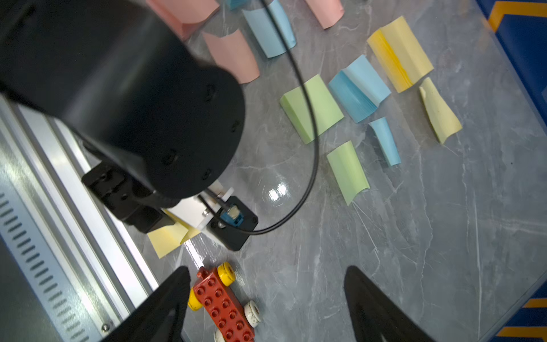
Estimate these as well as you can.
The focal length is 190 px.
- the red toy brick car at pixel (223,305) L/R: left
